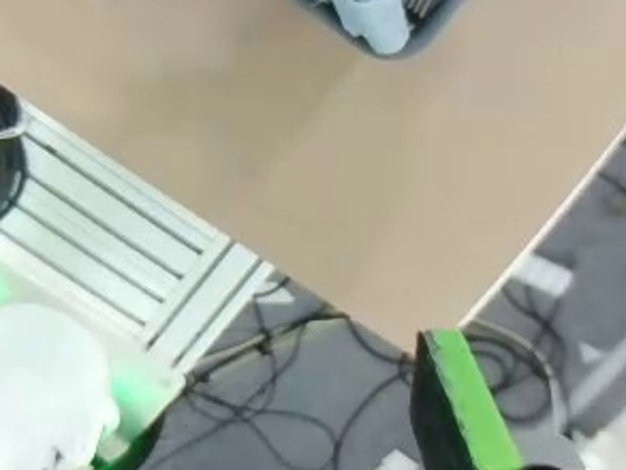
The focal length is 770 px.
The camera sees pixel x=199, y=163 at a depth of 49 centimeters.
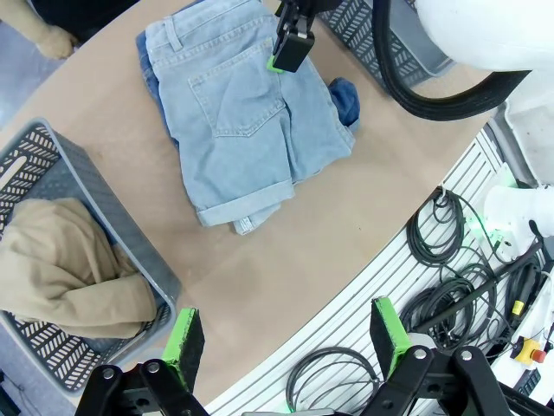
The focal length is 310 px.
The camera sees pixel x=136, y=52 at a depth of 43 centimeters.
